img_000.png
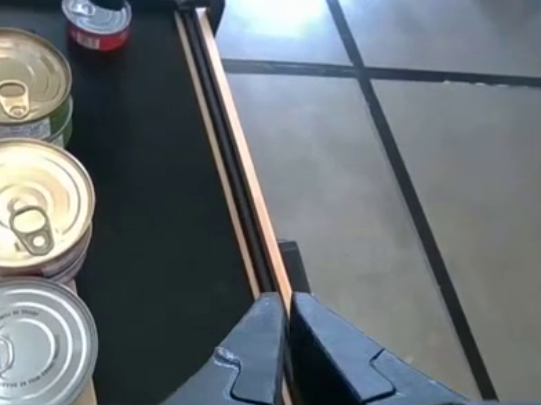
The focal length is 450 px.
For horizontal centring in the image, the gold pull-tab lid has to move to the right.
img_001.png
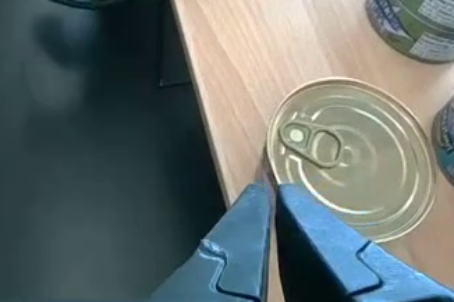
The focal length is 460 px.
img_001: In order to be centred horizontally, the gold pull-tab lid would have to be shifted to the left.
